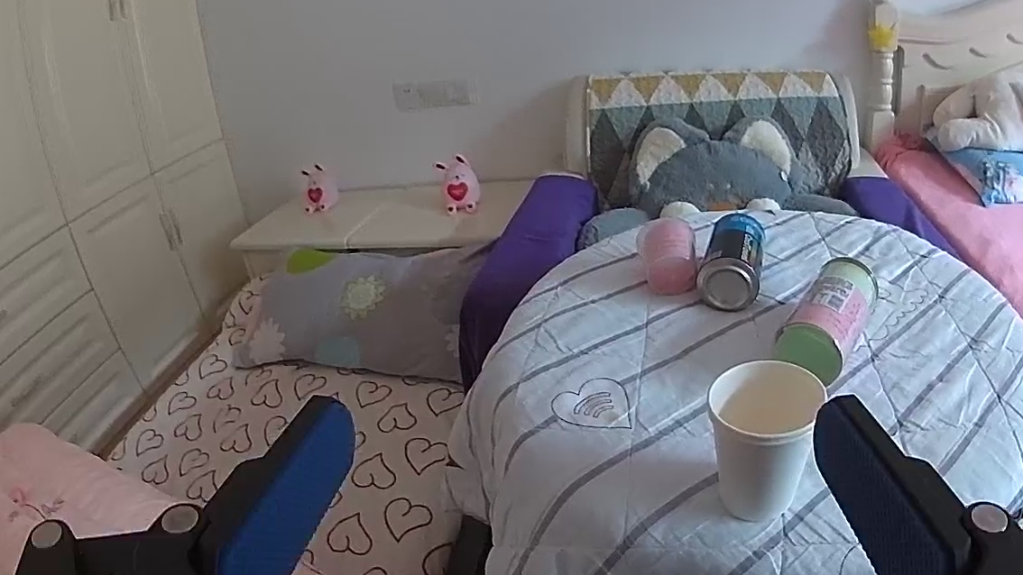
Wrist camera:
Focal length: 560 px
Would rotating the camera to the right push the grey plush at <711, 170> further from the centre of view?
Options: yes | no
no
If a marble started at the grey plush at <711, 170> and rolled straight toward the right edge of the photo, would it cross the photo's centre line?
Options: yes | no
no
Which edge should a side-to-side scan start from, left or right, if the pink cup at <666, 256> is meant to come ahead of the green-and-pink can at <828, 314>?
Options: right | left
left
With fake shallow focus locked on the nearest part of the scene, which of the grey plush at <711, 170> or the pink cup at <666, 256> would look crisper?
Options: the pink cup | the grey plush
the pink cup
